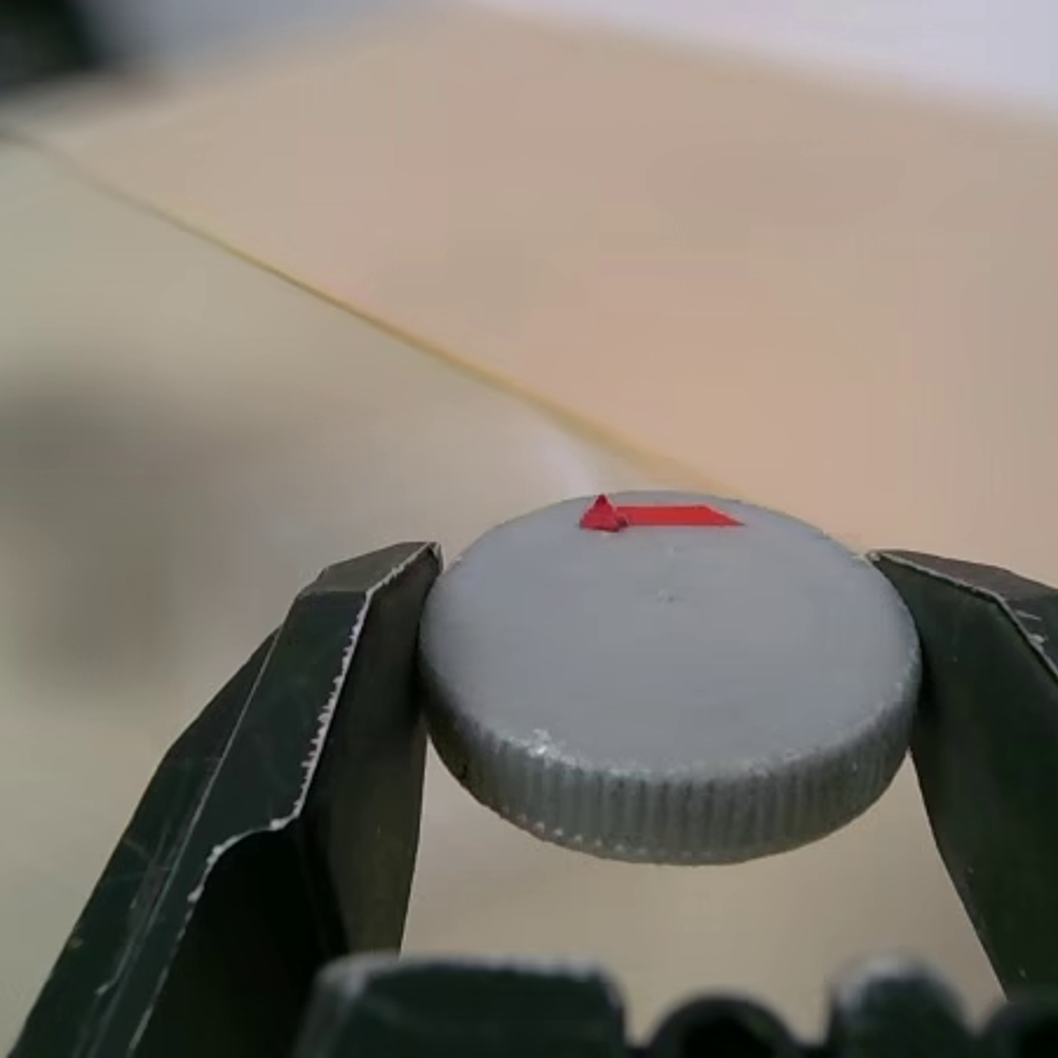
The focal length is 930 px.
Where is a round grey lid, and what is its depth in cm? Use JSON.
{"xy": [658, 693], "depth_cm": 7.8}
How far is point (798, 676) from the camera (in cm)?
7.9
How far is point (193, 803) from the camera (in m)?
0.060
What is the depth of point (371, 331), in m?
0.400
